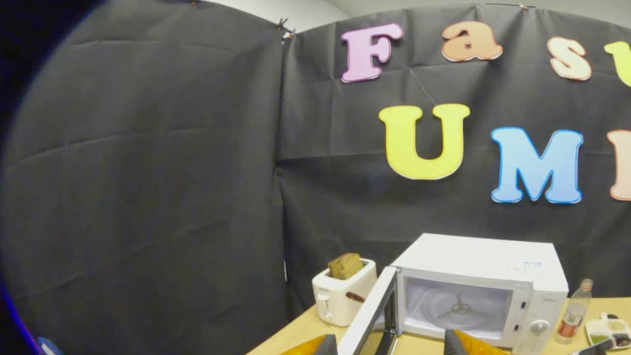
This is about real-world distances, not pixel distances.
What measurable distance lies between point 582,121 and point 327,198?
1155mm

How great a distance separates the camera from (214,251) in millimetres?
981

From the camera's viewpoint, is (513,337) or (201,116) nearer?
(513,337)

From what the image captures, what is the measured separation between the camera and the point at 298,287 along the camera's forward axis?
4.161 feet

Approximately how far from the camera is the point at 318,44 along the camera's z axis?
126.1 centimetres

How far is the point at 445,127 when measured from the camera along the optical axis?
3.032ft

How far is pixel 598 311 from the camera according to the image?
37.3cm

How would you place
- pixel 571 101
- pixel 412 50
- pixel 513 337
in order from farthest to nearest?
pixel 412 50
pixel 571 101
pixel 513 337

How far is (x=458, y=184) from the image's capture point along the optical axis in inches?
35.79

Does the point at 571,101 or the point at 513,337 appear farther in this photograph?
the point at 571,101

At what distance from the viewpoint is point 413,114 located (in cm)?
98.7

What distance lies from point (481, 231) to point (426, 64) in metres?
0.826

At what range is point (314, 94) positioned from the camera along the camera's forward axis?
1247 millimetres

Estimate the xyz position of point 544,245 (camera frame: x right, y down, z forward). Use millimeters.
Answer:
(676, 213, 553)

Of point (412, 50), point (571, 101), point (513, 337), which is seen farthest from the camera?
point (412, 50)

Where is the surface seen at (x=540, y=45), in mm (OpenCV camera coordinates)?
(833, -701, 680)

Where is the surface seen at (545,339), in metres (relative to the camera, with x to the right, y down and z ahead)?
(0.509, 0.421, 0.326)

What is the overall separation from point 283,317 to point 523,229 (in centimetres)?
118.1

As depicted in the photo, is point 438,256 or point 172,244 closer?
point 438,256

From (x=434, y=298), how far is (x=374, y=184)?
0.588 meters

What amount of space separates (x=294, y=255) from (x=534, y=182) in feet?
3.727

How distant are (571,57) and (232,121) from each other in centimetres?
147.1

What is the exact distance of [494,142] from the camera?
827mm
